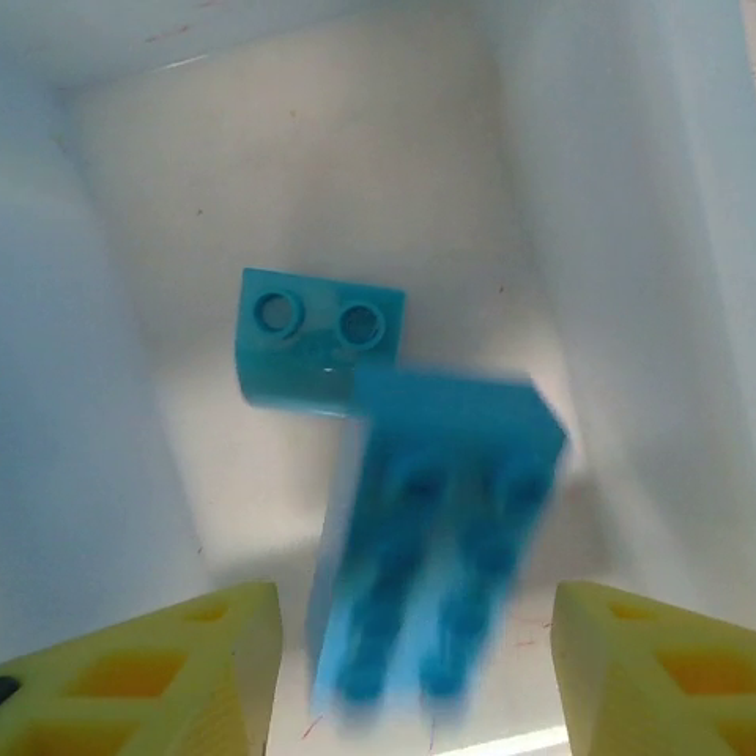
For alignment with the white bin @ 657,237, the direction of travel is right.
To be level with the blurred light blue brick @ 437,537, the gripper must still advance 13 millimetres.
The forward offset of the white bin @ 657,237 from the gripper's fingertips along the gripper's pointing direction is 79 millimetres.
